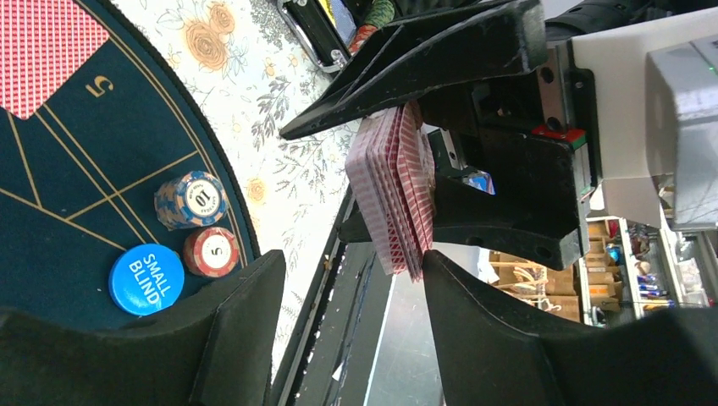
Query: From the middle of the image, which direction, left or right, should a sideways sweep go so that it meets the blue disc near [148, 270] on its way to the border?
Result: Left
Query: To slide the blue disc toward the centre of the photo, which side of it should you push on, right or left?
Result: Left
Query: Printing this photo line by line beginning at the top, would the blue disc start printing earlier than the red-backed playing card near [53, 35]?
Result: No
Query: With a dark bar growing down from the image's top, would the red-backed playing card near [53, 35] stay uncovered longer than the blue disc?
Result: No
